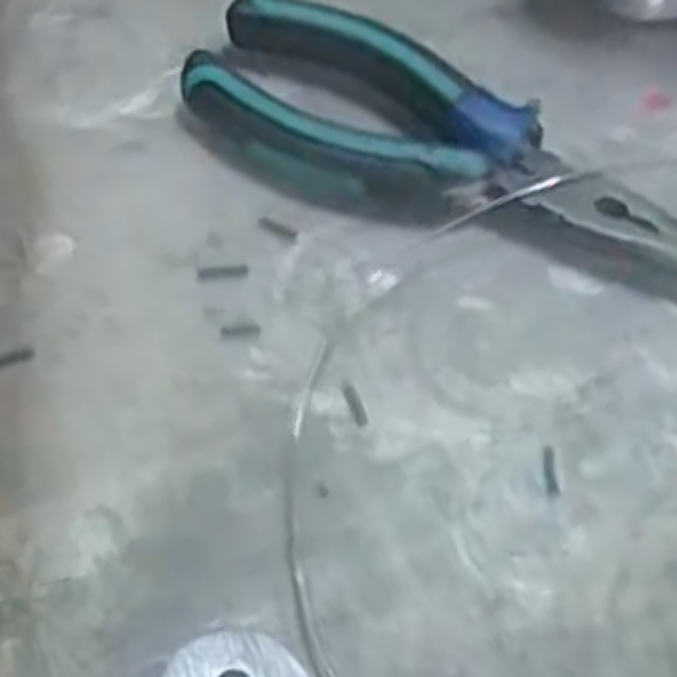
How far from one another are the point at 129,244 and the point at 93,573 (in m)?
0.093

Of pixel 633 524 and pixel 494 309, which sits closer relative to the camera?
pixel 633 524

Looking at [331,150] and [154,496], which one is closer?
[154,496]

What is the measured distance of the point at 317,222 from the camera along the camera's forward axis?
0.342 m

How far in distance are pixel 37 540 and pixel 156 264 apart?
0.081 metres

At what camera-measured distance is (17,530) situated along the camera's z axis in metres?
0.283

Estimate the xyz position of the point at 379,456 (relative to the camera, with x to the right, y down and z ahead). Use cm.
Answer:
(1.0, 2.8, 30.4)

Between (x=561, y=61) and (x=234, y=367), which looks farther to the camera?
(x=561, y=61)

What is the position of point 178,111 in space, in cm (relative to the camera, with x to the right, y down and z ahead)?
(-4.5, -6.4, 36.4)

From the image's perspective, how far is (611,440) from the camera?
0.310m

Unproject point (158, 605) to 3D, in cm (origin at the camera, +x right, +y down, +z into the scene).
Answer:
(-4.0, 5.9, 27.7)

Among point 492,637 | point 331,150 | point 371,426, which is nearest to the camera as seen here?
point 492,637

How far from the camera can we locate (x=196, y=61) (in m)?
0.350

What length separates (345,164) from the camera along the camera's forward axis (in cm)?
34.4

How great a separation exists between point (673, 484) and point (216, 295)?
11.9cm

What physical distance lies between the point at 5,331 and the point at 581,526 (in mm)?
145

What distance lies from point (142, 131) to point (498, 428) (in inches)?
5.21

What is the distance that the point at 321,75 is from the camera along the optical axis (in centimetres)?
36.5

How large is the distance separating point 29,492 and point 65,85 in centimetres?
12.9

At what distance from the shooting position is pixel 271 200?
34.4 cm

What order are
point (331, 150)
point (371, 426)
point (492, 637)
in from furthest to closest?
point (331, 150), point (371, 426), point (492, 637)

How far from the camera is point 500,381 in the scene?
1.047 feet

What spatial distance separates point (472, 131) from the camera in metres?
0.342
